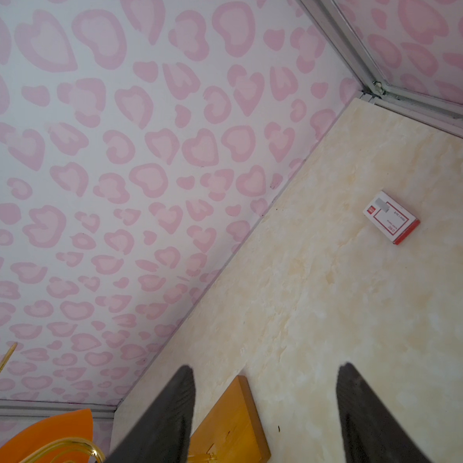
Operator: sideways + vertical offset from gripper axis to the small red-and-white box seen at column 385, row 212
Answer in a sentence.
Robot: It's 6.6 in right and 2.0 in down in the gripper's frame.
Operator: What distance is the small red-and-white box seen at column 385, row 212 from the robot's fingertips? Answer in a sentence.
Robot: From the end effector fingertips to the small red-and-white box seen at column 385, row 212 it is 12.7 in.
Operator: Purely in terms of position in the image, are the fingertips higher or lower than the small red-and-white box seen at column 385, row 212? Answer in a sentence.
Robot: The fingertips are lower in the image.
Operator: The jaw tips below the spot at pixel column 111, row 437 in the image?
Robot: No.
